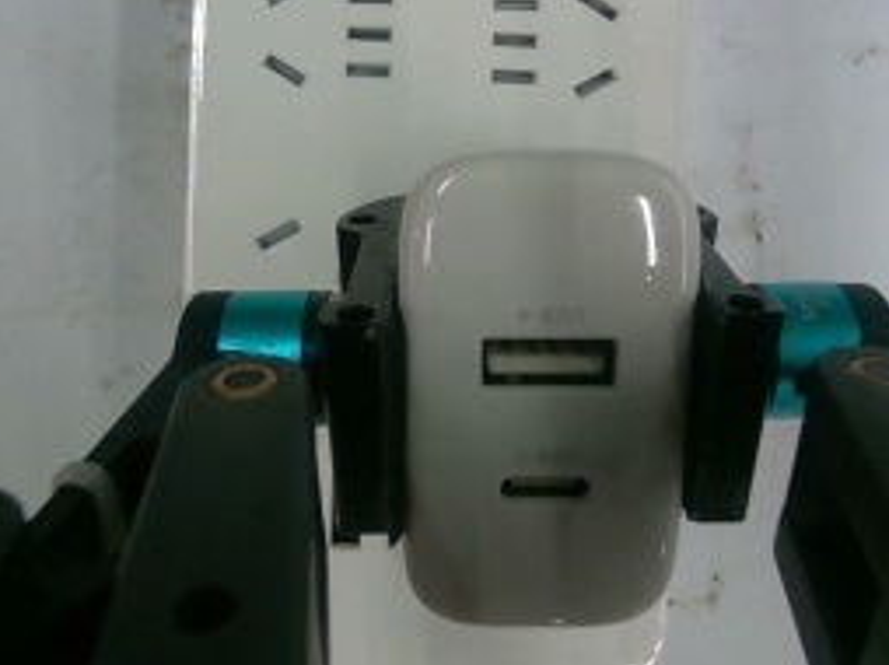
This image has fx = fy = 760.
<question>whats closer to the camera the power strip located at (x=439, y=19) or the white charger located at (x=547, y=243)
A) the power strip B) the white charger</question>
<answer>B) the white charger</answer>
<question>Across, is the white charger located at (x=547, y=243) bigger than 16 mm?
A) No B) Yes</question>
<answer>B) Yes</answer>
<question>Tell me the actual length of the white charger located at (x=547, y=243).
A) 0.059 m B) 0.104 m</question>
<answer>A) 0.059 m</answer>
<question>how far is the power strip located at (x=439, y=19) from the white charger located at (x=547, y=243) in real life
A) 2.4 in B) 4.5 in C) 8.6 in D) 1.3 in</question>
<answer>A) 2.4 in</answer>
